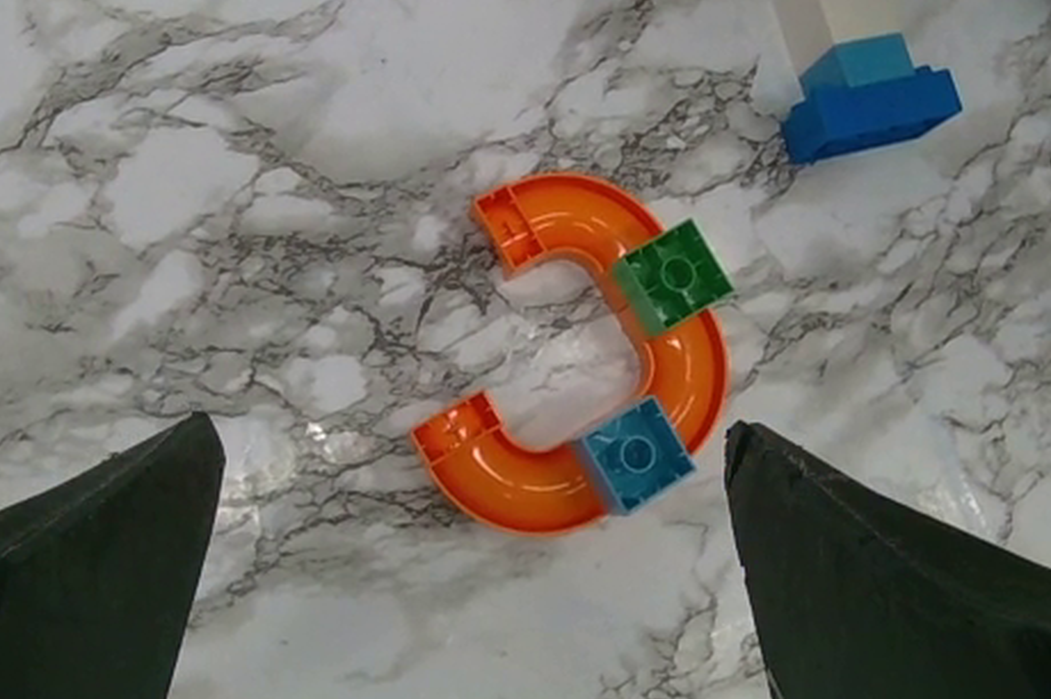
<question>A graduated filter darkens the photo progressively toward its bottom edge. Which of the marble seen at (161, 65) or the blue brick seen at (631, 458) gets darkened more?</question>
<answer>the blue brick</answer>
<question>Looking from the camera, where would a wedge on the marble seen at (161, 65) stop it from drifting sideways into the blue brick seen at (631, 458), left or right?</question>
<answer>right</answer>
<question>From the camera's view, to catch the blue brick seen at (631, 458) before it topples sideways into the marble seen at (161, 65), put the support on its left or right side?</question>
<answer>left</answer>
